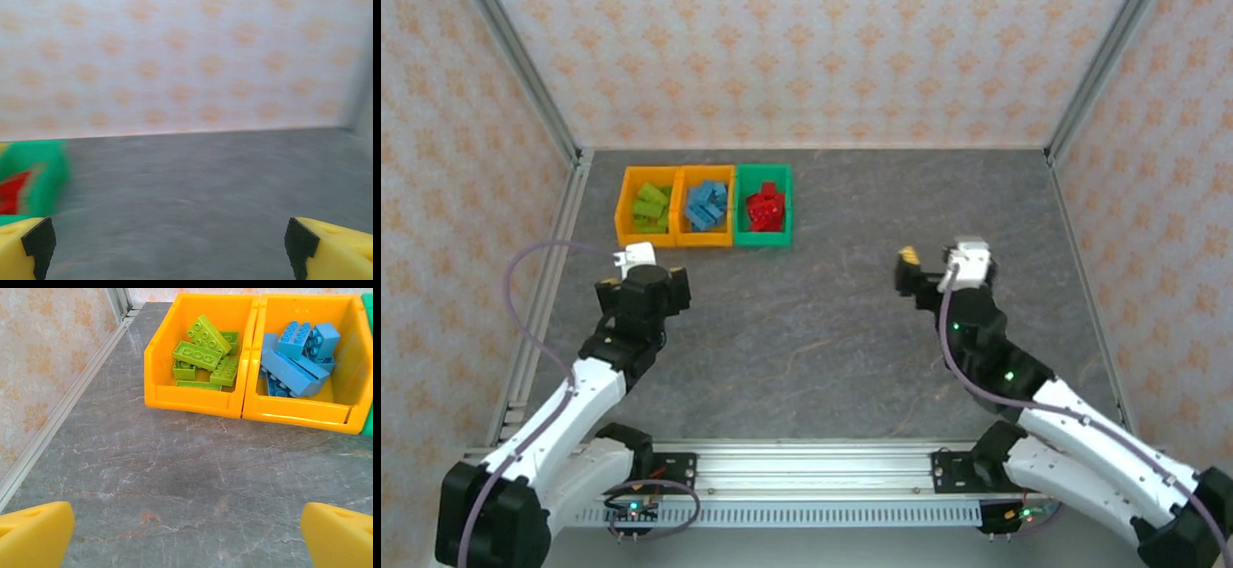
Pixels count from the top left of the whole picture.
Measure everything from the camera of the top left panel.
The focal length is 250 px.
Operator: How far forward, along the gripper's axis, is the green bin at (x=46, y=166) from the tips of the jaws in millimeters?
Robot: 305mm
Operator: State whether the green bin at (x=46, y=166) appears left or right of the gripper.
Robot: left
